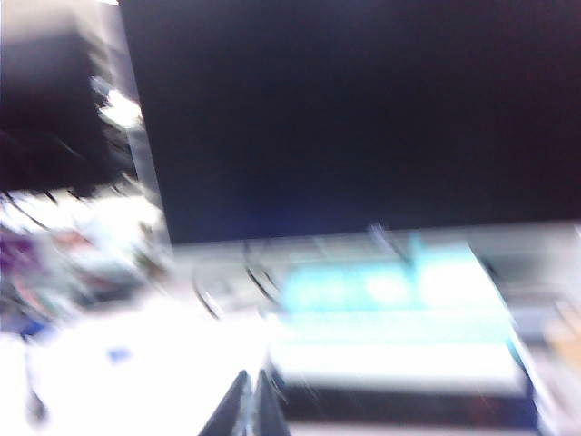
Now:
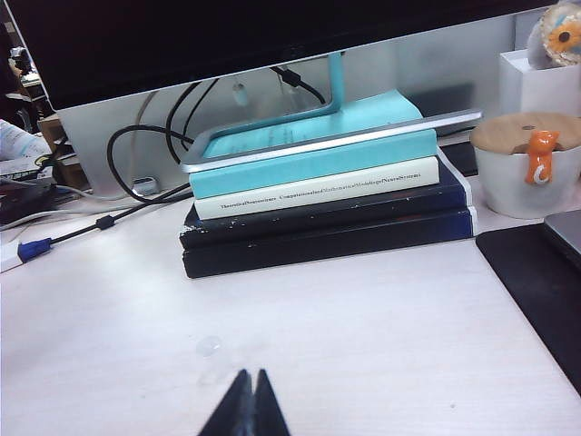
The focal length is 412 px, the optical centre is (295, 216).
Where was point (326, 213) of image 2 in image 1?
[397, 393]
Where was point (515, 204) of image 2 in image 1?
[580, 410]
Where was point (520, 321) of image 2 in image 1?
out of view
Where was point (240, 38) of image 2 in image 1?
[332, 211]
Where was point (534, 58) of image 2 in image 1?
out of view
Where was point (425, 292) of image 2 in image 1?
out of view
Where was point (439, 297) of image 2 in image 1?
out of view
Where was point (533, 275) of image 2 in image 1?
out of view
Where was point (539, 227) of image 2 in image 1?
out of view
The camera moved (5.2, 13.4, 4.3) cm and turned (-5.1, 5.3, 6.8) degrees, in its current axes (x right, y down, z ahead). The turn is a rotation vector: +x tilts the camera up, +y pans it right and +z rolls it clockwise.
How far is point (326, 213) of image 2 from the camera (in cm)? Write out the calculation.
In image 1: (397, 393)
Lens distortion: small
With the camera's turn undone = (397, 393) rotated by (5.1, -5.3, -6.8) degrees = (372, 338)
Shift in y = 338 − 213 = 125 px
Pixels from centre = 338 − 216 = 122 px
Depth = (focal length × move down − pixels from centre × move ahead) / shift = (412 × 13.4 − 122 × 4.3) / 125 = (5520.8 − 524.6) / 125 = 4996.2 / 125 = 40.0 cm
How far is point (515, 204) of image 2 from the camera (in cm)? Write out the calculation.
In image 1: (580, 410)
Lens distortion: small
With the camera's turn undone = (580, 410) rotated by (5.1, -5.3, -6.8) degrees = (536, 328)
Shift in y = 328 − 204 = 124 px
Pixels from centre = 328 − 216 = 112 px
Depth = (focal length × move down − pixels from centre × move ahead) / shift = (412 × 13.4 − 112 × 4.3) / 124 = (5520.8 − 481.6) / 124 = 5039.2 / 124 = 40.6 cm
